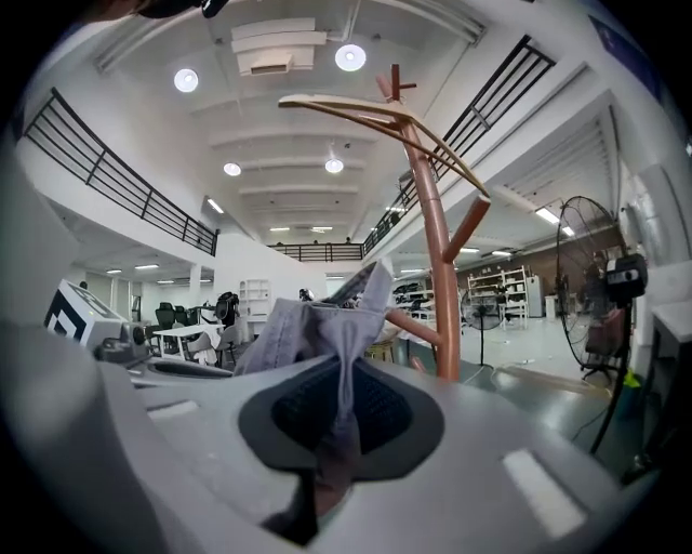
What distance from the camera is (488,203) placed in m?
0.124

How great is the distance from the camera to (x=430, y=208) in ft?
0.853

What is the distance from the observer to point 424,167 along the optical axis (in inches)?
10.77

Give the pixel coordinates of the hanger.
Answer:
[367, 109]

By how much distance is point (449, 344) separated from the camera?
0.220m

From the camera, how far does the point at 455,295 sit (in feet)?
0.774

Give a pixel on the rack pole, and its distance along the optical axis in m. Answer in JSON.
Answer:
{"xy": [442, 262], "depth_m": 0.236}
